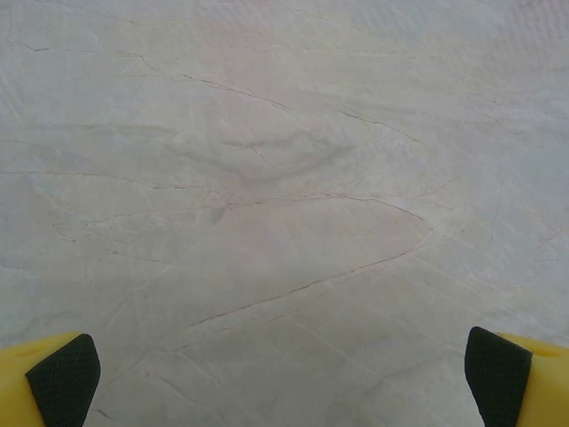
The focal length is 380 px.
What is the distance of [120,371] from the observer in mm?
134

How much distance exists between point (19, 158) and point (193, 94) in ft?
0.32

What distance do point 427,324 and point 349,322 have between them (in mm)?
33

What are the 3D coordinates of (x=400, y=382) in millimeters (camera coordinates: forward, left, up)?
(140, -43, -63)

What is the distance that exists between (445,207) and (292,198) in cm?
7.8

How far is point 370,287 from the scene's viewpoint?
16.1cm

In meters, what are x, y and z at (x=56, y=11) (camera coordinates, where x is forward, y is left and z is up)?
(0.269, 0.166, 0.147)

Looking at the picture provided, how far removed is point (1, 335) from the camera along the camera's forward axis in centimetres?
13.7

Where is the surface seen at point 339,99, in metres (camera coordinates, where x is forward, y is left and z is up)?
(0.234, -0.034, 0.071)

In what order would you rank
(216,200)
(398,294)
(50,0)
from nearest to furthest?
(398,294)
(216,200)
(50,0)

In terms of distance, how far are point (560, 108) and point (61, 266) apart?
0.30 m

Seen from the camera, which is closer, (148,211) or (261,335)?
(261,335)

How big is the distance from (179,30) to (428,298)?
0.24 metres

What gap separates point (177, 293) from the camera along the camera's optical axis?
15.3 centimetres

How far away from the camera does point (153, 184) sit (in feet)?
0.60

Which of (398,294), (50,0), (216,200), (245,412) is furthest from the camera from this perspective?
(50,0)

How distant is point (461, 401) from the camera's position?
0.451ft

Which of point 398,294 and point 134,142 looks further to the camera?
point 134,142

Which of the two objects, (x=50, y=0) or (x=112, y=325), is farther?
(x=50, y=0)

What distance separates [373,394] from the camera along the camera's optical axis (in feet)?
0.45

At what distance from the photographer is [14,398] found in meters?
0.07

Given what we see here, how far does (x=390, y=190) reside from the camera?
0.19m

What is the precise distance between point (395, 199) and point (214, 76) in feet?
0.45
